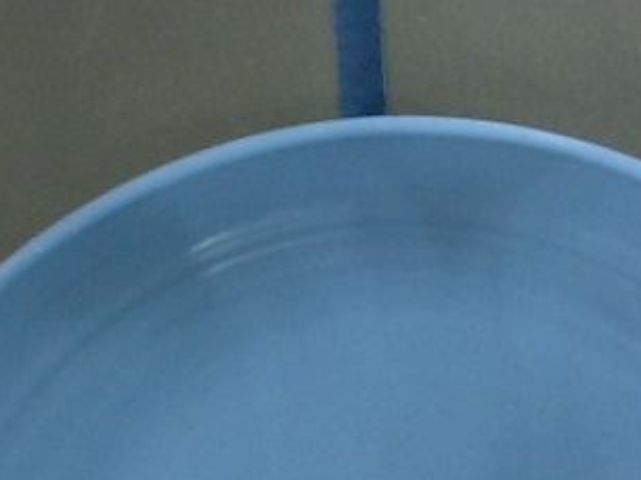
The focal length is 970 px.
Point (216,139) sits 18cm from the camera.
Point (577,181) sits 16cm from the camera.
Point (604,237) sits 16cm from the camera.
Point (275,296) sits 18cm from the camera.
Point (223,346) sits 18cm from the camera.
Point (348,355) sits 18cm from the camera.
